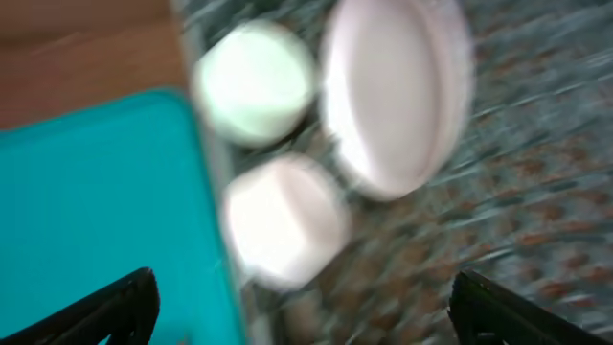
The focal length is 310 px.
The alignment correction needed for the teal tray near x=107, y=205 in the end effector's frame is 24.2 cm to the left and 12.4 cm down.
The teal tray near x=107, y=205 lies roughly 37.1 cm from the fingertips.
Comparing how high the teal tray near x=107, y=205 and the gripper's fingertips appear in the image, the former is higher.
